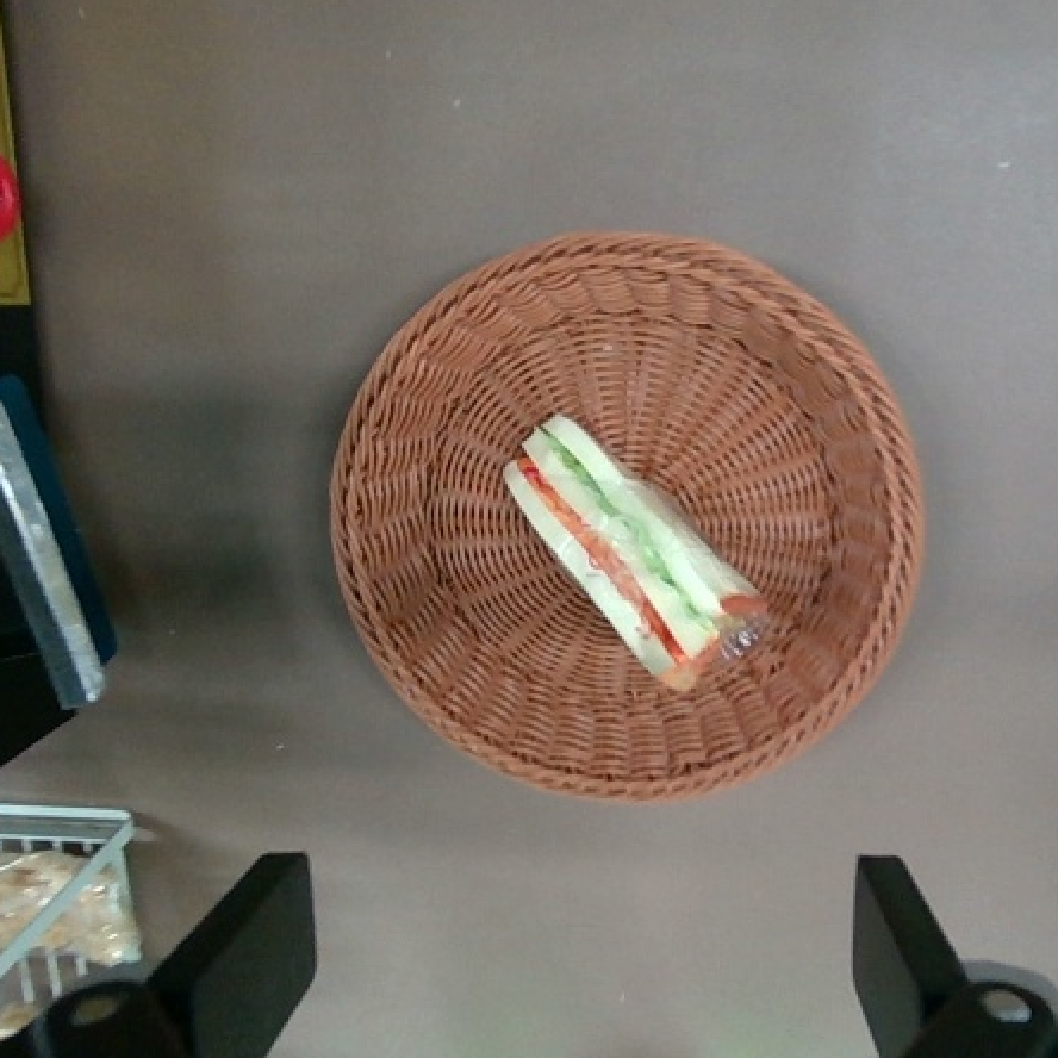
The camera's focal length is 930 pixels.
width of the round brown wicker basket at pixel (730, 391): 289 millimetres
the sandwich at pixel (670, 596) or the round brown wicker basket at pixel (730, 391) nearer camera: The sandwich
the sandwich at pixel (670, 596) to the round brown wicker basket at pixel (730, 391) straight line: 126 millimetres
